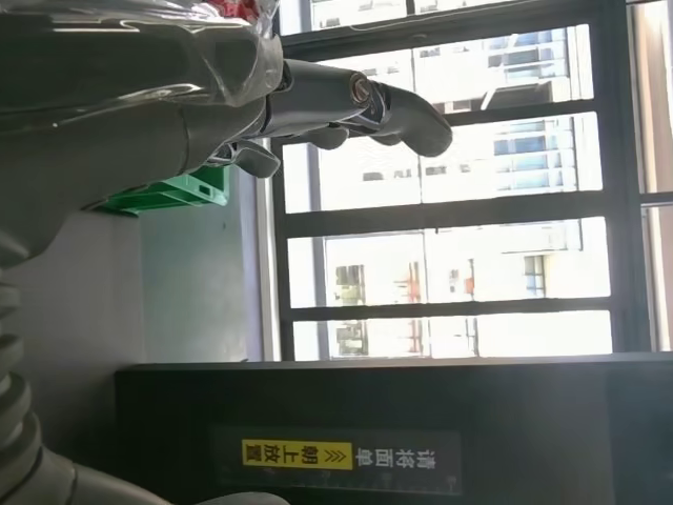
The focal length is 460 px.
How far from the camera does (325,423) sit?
370 millimetres

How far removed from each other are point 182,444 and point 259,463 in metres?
0.074

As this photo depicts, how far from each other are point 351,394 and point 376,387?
0.021 m

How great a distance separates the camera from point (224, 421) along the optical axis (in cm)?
39.1

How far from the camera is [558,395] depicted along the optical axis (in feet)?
1.096

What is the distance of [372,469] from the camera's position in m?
0.359

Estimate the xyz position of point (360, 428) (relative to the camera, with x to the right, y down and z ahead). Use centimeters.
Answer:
(1.9, 14.1, 36.4)

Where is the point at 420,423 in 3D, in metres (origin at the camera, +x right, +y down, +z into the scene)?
(0.065, 0.133, 0.353)

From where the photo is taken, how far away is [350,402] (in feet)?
1.205

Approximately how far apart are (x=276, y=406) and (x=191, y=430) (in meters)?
0.083

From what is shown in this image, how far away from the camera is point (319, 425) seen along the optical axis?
1.218 ft

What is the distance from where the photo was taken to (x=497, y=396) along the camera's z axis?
34.3 cm

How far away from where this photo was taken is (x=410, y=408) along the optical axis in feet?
1.167

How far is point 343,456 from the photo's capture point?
366 mm

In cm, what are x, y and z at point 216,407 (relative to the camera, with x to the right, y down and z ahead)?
(-10.5, 13.5, 39.4)

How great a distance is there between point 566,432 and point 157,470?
0.343 metres

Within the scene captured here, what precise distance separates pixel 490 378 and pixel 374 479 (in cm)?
12.1

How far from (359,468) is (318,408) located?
5.7 centimetres
